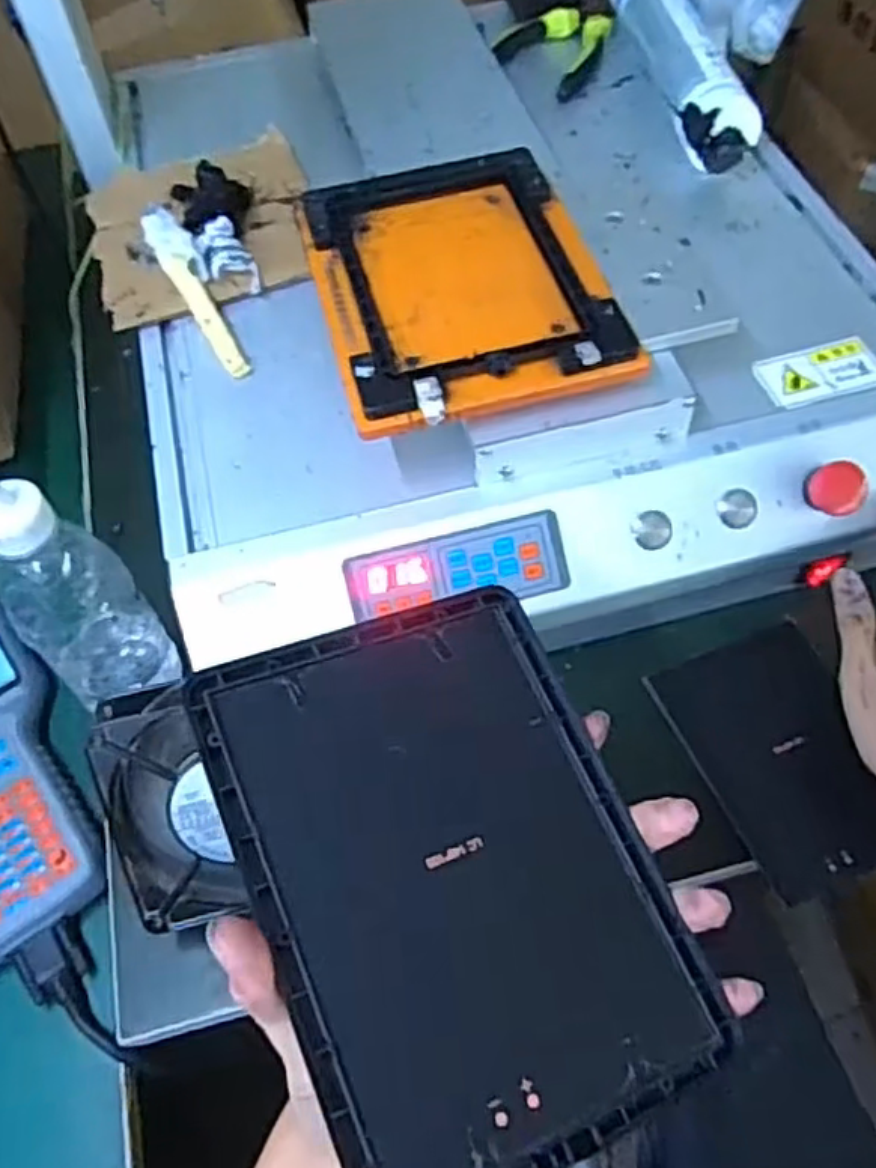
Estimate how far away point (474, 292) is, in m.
0.485
